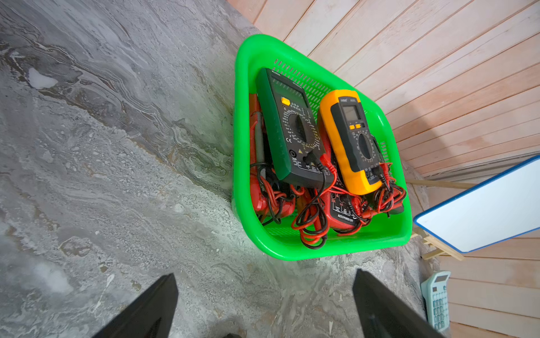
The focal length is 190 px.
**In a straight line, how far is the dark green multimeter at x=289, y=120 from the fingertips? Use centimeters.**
18.3 cm.

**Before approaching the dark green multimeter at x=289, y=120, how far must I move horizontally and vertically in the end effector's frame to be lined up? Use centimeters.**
3.1 cm to the right; 3.6 cm up.

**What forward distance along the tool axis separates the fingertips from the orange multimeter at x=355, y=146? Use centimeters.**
17.8 cm.

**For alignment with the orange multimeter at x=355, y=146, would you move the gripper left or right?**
Right.

